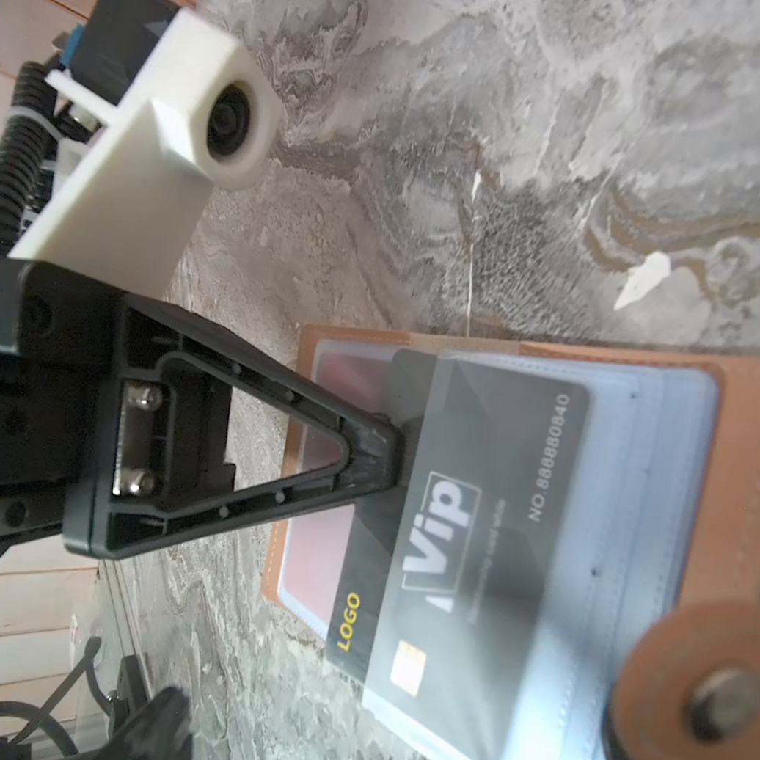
is the black credit card near (487,532) left of the jaws
True or false?
Answer:
false
Up or down in my own frame, to aim at the black credit card near (487,532)?
Answer:
up
gripper pushed 0.6 inches where it points... still short of the black credit card near (487,532)? True or false?
Answer:
true
